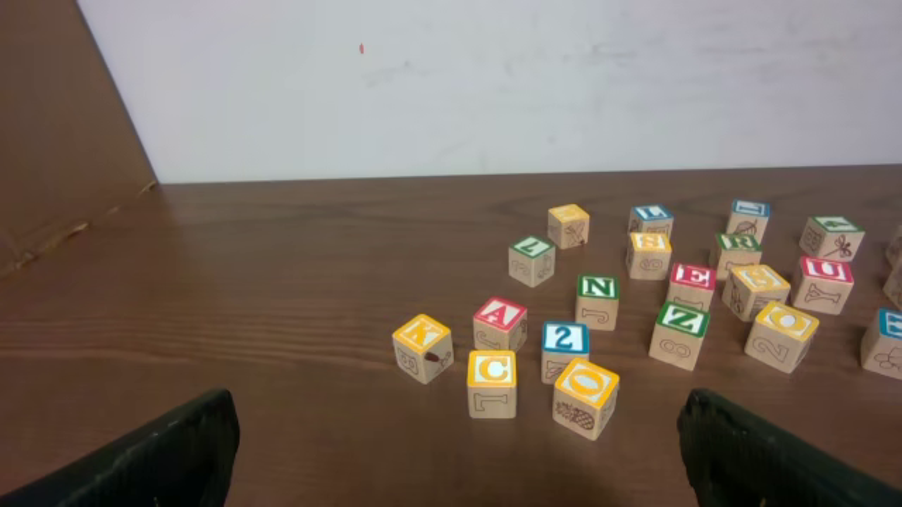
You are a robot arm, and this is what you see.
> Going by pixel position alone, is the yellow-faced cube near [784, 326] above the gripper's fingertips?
yes
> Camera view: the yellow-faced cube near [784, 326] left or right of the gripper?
right
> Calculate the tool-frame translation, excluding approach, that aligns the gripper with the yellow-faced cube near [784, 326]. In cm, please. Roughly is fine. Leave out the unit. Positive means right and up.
[22, -10]
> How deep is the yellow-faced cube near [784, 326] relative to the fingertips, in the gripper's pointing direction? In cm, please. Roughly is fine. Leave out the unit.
17
